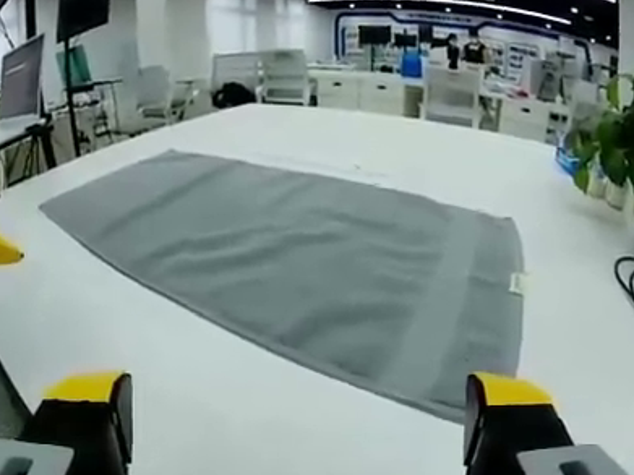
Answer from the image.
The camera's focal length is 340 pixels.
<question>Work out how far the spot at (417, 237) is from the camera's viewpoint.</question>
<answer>Close to 39.7 centimetres.</answer>
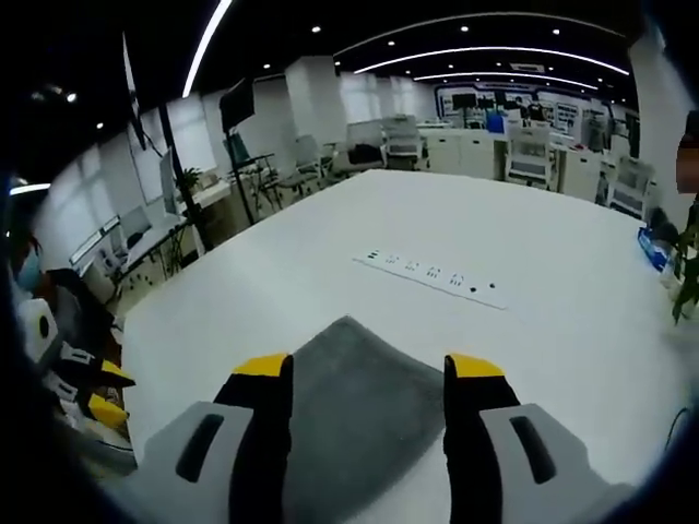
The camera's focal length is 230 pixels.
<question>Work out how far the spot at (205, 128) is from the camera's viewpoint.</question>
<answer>Close to 313.3 centimetres.</answer>
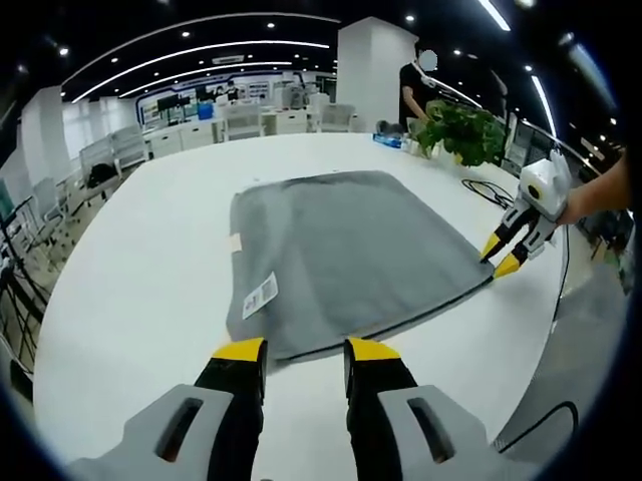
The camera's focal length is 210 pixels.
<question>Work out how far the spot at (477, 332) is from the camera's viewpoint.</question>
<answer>Close to 18.0 centimetres.</answer>
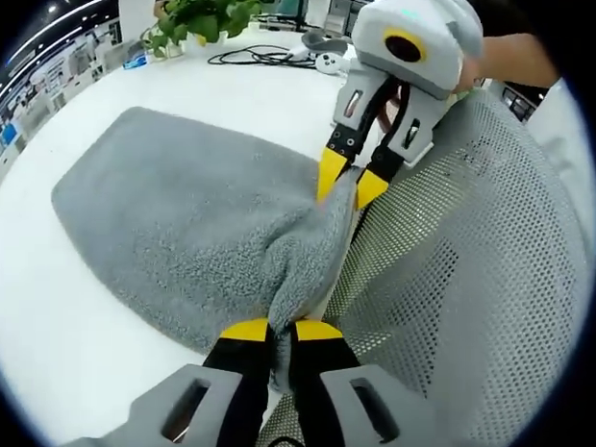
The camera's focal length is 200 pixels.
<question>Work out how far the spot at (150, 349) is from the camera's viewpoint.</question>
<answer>Close to 9.4 centimetres.</answer>
